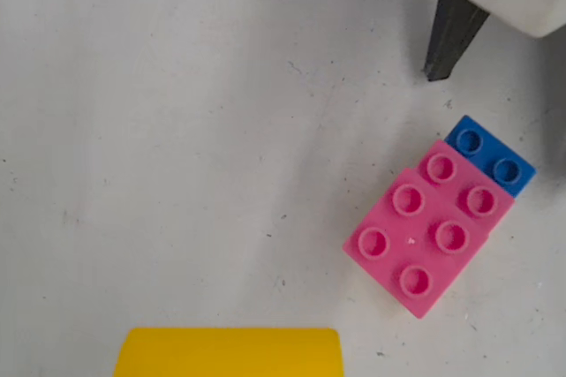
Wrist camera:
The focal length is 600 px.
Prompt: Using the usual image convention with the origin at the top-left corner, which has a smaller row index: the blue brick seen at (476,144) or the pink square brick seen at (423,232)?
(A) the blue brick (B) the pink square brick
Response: (A)

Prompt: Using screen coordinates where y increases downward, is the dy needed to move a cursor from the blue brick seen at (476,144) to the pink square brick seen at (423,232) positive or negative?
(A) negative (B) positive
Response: (B)

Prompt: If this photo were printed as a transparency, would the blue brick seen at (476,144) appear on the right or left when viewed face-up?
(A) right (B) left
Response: (A)

